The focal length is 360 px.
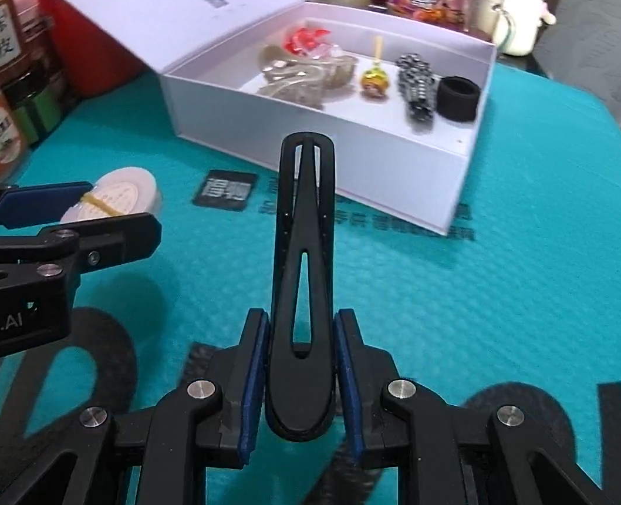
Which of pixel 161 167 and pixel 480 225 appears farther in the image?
pixel 161 167

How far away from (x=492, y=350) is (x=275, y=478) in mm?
122

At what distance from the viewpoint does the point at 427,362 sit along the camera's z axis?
0.165 m

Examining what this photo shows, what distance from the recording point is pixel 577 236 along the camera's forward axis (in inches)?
8.26

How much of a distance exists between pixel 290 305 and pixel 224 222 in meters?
0.121

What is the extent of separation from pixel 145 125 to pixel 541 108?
0.402m

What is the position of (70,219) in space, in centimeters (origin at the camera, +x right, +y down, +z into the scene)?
(-11.3, -1.3, 14.3)

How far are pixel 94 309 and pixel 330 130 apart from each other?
173mm

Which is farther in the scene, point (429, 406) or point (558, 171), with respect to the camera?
point (558, 171)

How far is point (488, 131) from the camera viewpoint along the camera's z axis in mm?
283

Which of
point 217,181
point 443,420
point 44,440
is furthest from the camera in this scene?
point 217,181

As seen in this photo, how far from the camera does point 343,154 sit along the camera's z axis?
209 mm

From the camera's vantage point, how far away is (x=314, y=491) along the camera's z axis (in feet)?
0.428

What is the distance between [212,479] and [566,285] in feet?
0.737

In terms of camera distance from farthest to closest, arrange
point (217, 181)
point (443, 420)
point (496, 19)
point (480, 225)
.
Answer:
1. point (496, 19)
2. point (217, 181)
3. point (480, 225)
4. point (443, 420)

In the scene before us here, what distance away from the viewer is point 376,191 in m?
0.217

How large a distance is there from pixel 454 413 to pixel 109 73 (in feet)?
1.415

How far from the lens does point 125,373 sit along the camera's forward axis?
0.160 m

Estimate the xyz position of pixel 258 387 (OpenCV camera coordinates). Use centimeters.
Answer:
(-1.4, 3.6, 9.1)

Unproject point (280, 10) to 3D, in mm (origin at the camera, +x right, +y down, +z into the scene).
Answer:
(-31, -252, 316)

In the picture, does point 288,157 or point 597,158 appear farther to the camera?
point 597,158

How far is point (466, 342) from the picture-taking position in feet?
0.560

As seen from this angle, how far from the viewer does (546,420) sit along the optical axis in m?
0.141
